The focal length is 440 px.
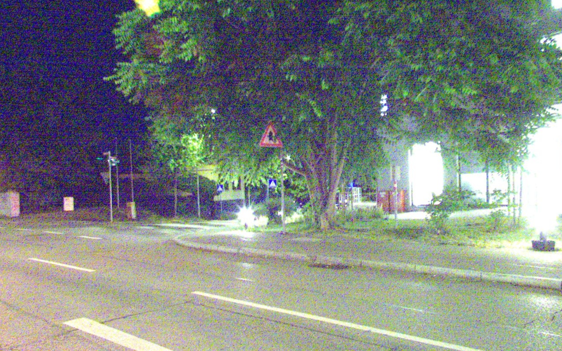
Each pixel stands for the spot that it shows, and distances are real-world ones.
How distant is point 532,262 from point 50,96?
36052 mm

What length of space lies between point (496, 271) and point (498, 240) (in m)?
3.42

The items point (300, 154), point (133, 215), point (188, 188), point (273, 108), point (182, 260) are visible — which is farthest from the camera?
point (188, 188)

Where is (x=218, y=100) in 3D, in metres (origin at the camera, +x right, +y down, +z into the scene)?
(-1.73, -2.04, 12.44)

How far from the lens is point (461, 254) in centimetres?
829

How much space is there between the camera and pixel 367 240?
10.7 meters

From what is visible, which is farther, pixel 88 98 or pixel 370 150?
pixel 88 98

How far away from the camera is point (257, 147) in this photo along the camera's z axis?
1416 cm

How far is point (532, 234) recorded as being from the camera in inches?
420

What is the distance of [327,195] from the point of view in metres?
13.3

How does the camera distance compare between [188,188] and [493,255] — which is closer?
[493,255]

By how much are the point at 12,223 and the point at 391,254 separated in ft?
78.4

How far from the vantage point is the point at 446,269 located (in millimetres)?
7187

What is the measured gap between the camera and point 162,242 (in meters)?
13.8

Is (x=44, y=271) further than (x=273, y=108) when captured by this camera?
No

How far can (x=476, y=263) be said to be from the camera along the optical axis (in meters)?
7.44

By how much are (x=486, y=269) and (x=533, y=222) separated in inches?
308

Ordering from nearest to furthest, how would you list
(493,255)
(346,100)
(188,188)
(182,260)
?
(493,255), (182,260), (346,100), (188,188)

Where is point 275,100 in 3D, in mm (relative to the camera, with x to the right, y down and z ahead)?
(-134, -1952, 11837)

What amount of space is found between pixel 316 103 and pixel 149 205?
117ft

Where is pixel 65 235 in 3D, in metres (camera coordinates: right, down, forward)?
(-8.11, 2.21, 16.58)

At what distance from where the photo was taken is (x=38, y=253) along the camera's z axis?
11.5m

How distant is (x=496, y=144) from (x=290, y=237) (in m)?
5.67
